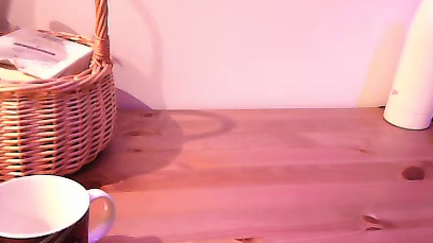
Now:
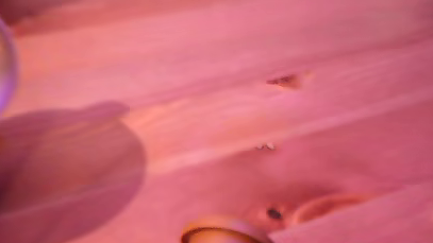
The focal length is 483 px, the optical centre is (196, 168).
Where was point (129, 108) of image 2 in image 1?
[161, 241]
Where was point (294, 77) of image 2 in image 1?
[251, 239]
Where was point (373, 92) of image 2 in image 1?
out of view
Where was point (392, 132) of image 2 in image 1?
out of view
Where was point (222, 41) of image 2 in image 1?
[222, 211]
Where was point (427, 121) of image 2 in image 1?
out of view
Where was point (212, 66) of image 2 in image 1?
[211, 225]
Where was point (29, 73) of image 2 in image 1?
[117, 213]
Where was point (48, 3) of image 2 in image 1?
[135, 172]
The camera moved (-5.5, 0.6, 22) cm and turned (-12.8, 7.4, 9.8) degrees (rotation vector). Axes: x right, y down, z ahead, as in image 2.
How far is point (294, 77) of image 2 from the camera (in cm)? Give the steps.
Match in image 1: (251, 239)
Lens distortion: small
Without the rotation = (251, 239) rotated by (12.8, -7.4, -9.8) degrees = (190, 126)
Parallax in x = 190 − 294 = -104 px
Pixels from centre = 190 − 196 = -6 px
Depth = (focal length × move right − pixels from centre × move ahead) / parallax = (483 × (-5.5) − (-6) × 22) / (-104) = (-2656.5 − (-132)) / (-104) = -2524.5 / (-104) = 24.3 cm
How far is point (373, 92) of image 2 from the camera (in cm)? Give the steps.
Match in image 1: out of view, so can't triangulate
Depth by eye ≈ 23.8 cm
